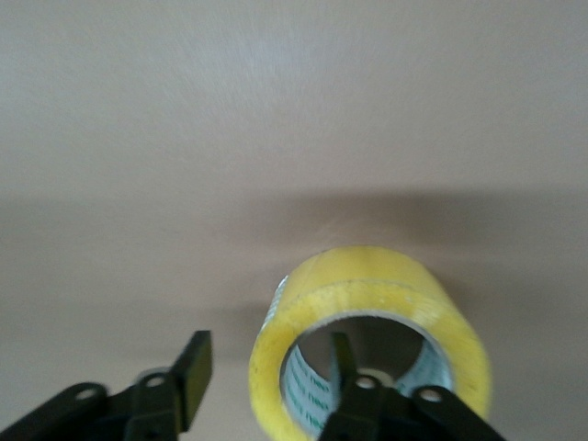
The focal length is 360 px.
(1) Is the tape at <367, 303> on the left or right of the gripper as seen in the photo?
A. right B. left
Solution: A.
